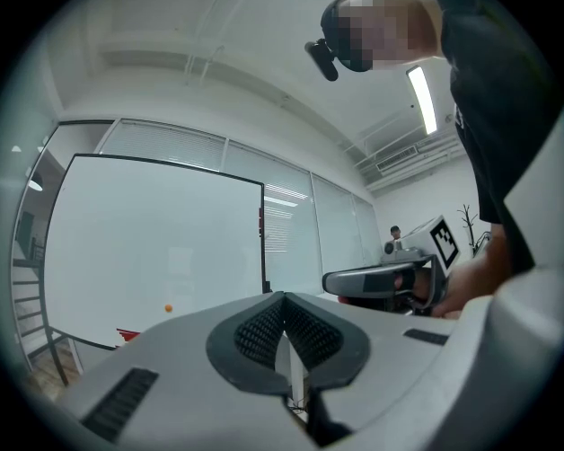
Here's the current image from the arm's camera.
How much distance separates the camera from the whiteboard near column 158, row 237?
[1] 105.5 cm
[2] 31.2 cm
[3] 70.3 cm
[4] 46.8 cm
4
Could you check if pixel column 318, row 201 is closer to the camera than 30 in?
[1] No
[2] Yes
1
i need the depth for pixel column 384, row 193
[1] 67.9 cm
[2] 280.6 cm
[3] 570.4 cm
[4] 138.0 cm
2
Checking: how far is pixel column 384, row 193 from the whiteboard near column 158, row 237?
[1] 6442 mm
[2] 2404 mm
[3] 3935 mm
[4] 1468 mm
3
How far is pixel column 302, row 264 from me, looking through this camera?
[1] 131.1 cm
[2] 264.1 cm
1
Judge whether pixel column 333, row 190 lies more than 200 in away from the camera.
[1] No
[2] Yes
1
